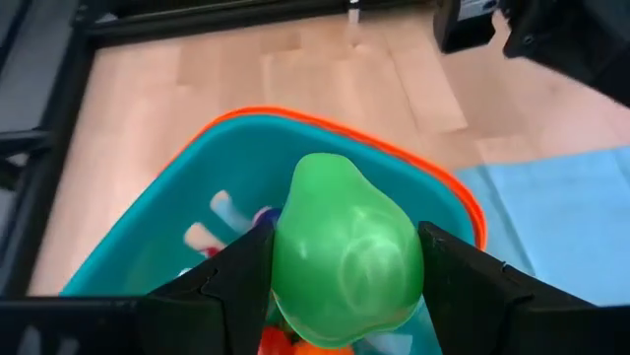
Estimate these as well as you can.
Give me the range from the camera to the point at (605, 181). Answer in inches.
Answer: 10.1 in
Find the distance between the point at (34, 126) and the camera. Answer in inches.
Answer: 12.0 in
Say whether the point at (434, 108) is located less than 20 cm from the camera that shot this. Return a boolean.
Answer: false
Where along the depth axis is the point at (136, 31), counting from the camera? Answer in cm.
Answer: 36.7 cm
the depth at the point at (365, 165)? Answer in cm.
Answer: 18.3 cm
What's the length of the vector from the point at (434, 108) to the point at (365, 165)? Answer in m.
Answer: 0.162 m
